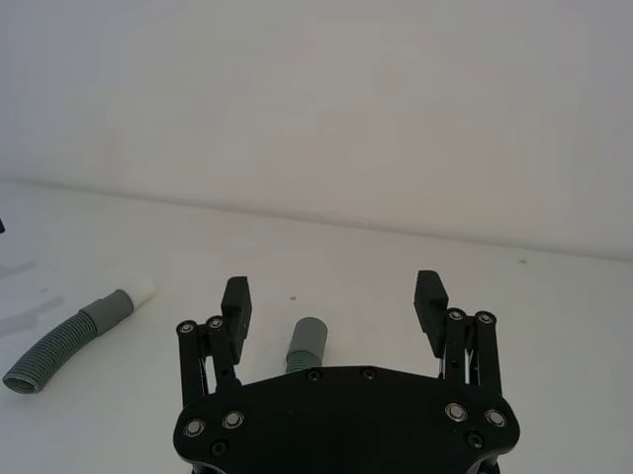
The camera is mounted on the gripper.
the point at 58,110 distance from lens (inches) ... 21
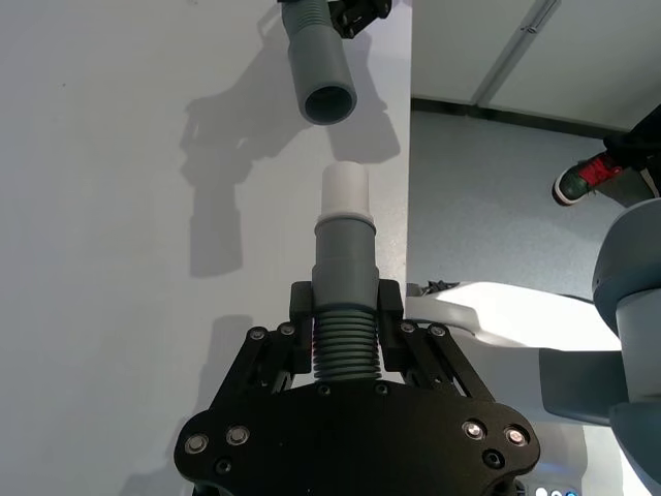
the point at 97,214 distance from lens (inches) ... 11
